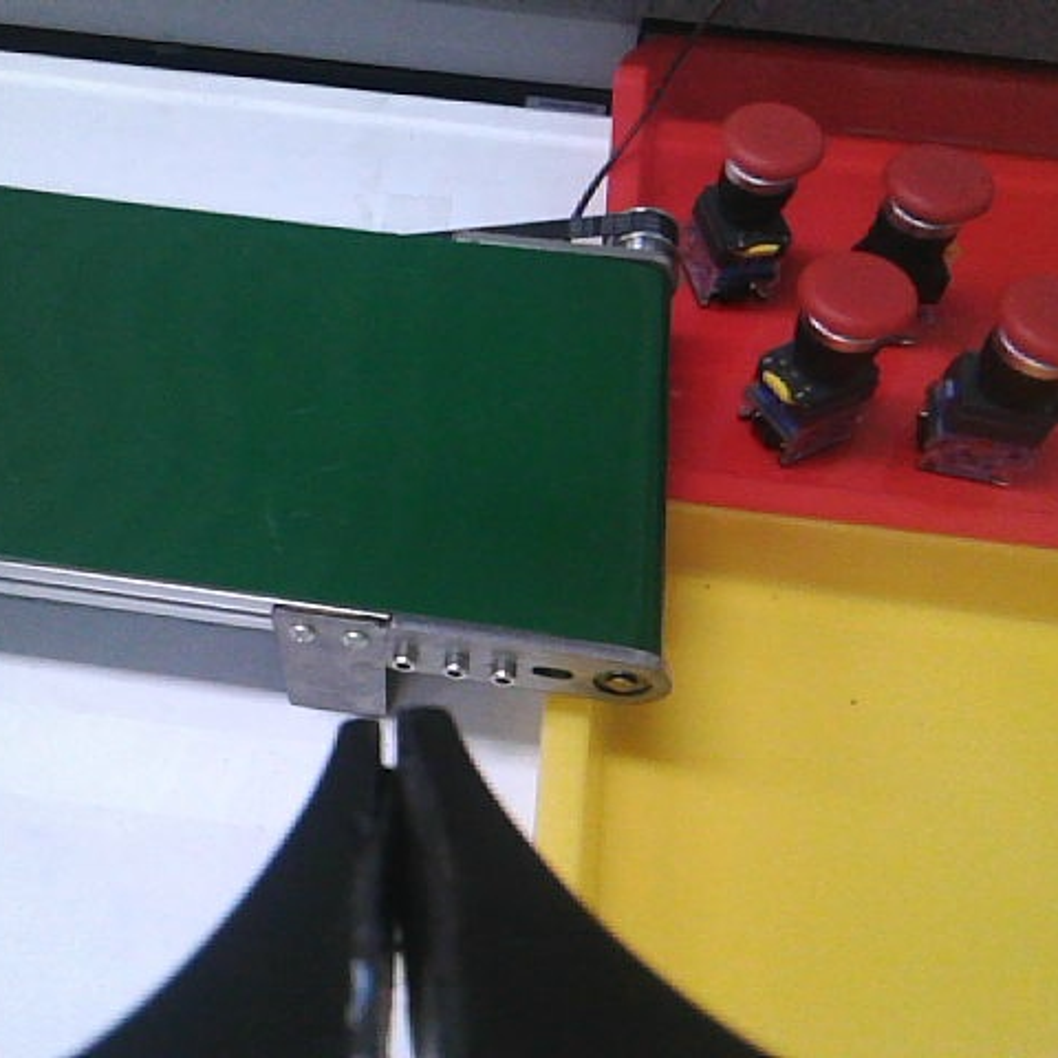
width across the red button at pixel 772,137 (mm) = 34
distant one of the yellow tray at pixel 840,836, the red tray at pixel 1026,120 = red tray
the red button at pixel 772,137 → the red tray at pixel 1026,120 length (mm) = 173
